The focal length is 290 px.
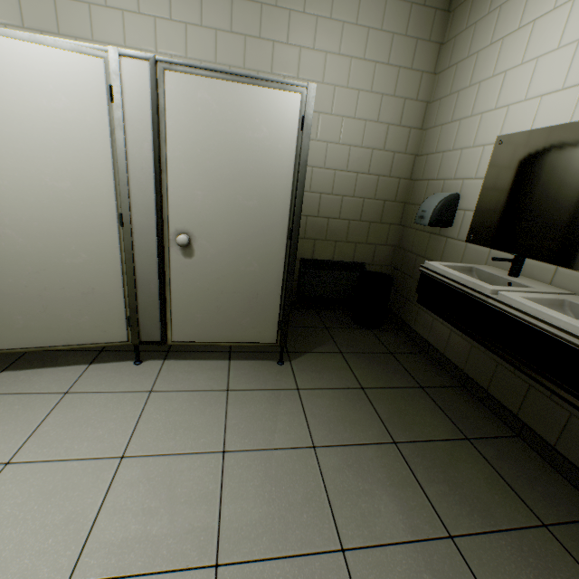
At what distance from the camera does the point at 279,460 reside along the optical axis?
5.05 feet

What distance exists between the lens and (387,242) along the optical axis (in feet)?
11.3

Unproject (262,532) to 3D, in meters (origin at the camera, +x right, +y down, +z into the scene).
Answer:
(-0.11, 1.02, 1.21)

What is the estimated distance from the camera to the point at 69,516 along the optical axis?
47.0 inches

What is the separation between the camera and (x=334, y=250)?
337 centimetres

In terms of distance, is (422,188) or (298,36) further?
(422,188)

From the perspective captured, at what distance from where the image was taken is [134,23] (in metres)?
2.43

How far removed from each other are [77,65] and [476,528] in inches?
118

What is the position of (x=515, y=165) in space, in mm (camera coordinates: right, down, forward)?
(1581, -871, 2027)

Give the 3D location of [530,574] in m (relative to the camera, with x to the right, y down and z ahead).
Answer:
(0.97, 1.15, 1.17)

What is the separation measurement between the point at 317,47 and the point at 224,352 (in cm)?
290

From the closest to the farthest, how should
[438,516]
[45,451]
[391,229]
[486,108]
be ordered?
[438,516], [45,451], [486,108], [391,229]

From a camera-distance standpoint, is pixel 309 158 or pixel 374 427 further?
pixel 309 158

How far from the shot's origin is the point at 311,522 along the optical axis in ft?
4.16

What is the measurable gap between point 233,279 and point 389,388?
1.45m

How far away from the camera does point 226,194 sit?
188 cm

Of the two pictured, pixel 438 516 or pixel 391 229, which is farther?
pixel 391 229

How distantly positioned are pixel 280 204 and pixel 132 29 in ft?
6.90

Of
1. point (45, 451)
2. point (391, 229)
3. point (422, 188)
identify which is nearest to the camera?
point (45, 451)

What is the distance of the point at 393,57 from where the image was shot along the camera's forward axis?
281cm

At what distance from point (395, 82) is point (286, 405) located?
3179mm

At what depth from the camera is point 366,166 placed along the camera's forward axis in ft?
10.2

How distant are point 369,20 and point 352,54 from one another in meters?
0.31
